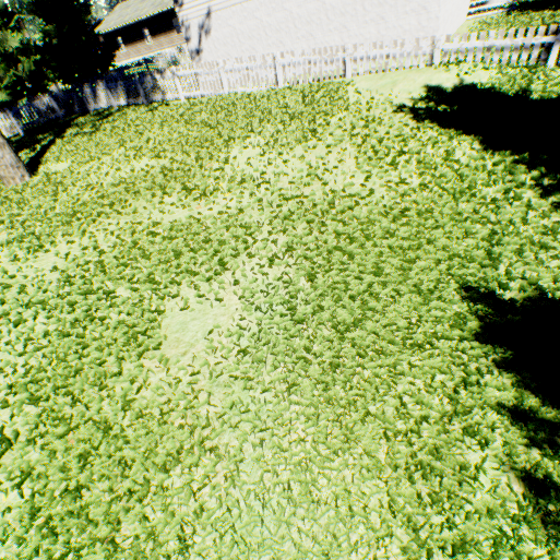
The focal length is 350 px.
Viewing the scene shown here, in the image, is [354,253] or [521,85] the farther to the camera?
[521,85]

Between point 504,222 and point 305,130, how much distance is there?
5.05 metres

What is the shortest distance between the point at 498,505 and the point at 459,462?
35cm

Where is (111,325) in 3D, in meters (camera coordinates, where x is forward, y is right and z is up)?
(4.20, -2.09, -0.58)

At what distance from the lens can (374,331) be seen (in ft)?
12.2

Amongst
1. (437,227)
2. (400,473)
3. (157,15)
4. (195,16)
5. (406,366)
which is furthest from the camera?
(157,15)

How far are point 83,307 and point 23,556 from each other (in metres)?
2.98

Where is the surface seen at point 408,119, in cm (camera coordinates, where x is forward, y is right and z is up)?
(812, 282, 351)

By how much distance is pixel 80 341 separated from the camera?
411cm

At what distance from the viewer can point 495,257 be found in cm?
442

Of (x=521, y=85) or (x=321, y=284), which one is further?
(x=521, y=85)

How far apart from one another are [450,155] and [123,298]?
5966 mm

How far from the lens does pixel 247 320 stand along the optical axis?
13.5ft

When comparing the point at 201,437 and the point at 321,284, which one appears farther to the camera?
the point at 321,284

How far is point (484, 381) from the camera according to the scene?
324 centimetres

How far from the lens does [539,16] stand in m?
12.4

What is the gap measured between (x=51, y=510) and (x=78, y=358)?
65.1 inches

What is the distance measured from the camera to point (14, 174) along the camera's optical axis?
10.3 metres

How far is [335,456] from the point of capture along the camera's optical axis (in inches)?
112

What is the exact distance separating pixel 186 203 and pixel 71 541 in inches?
215

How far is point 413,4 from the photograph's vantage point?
1163cm

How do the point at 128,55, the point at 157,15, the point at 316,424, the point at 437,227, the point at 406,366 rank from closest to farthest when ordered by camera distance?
1. the point at 316,424
2. the point at 406,366
3. the point at 437,227
4. the point at 157,15
5. the point at 128,55

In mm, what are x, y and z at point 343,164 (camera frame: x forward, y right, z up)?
(6846, 1182, 2163)
